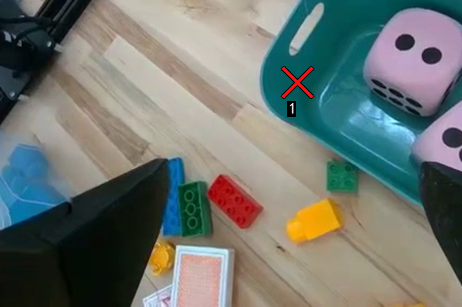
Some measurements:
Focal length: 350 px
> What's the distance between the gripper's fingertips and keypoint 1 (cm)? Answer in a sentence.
Distance is 28.2 cm.
